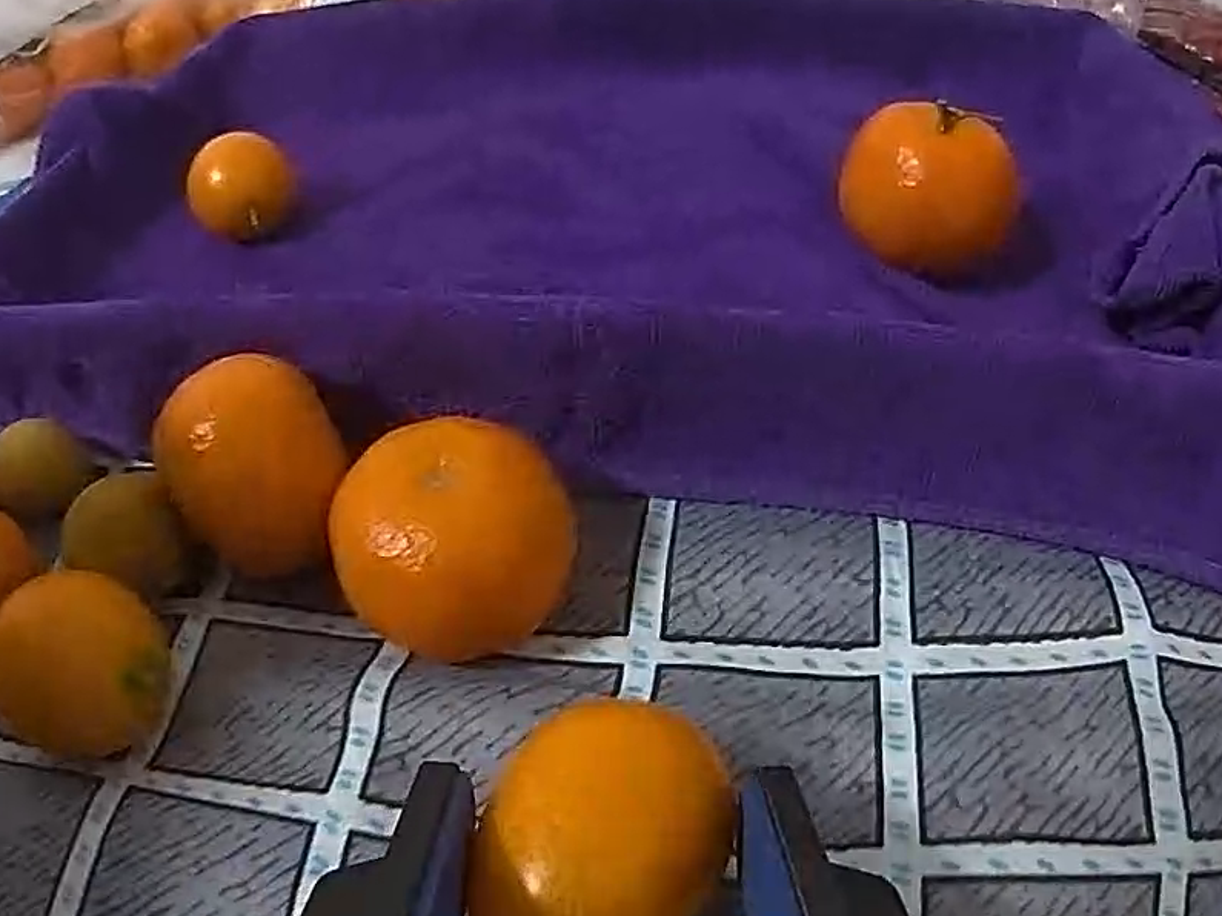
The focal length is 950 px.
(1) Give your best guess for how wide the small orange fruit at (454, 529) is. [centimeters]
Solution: 4.0 cm
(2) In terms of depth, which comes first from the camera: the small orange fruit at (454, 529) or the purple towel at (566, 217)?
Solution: the small orange fruit
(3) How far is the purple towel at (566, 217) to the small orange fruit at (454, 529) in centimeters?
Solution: 13.0 cm
